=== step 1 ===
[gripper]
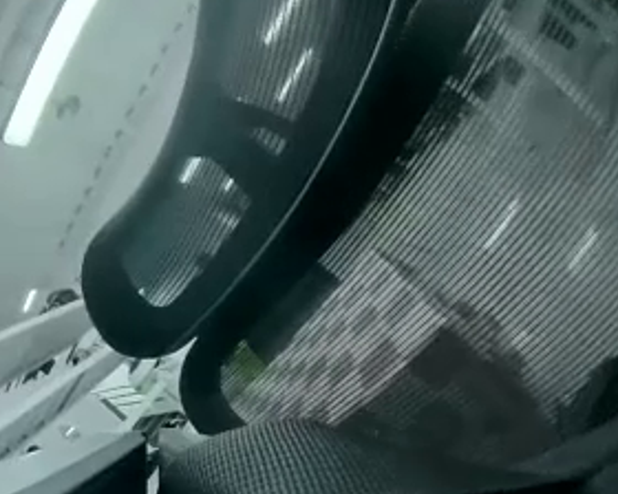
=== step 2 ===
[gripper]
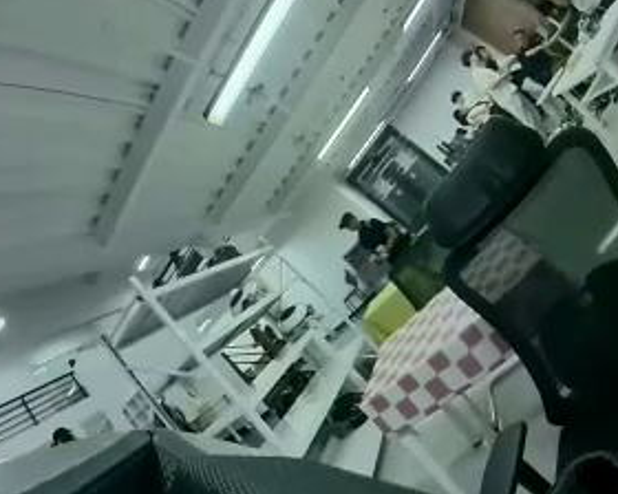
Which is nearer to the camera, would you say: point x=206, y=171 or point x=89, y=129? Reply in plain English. Between point x=206, y=171 and point x=89, y=129, the lens is nearest to point x=89, y=129.
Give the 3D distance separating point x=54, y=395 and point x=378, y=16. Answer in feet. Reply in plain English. The estimated distance from point x=378, y=16 to point x=54, y=395 is 31.6 ft.
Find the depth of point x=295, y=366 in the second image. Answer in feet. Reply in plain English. Along the camera's viewing axis, point x=295, y=366 in the second image is 11.9 ft out.
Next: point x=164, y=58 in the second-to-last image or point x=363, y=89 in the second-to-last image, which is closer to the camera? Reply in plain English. Of point x=164, y=58 in the second-to-last image and point x=363, y=89 in the second-to-last image, the one in front from the camera's view is point x=363, y=89 in the second-to-last image.
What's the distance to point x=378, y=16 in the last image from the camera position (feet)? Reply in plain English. Point x=378, y=16 in the last image lies at roughly 15.0 ft from the camera.
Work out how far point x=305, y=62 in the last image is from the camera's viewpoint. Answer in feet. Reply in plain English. The picture puts point x=305, y=62 in the last image at a depth of 12.4 ft.
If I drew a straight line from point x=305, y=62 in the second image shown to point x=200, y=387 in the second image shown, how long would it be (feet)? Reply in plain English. The Euclidean distance from point x=305, y=62 in the second image shown to point x=200, y=387 in the second image shown measures 17.0 ft.
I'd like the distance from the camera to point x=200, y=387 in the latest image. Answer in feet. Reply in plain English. Relative to the camera, point x=200, y=387 in the latest image sits at a depth of 17.6 ft.
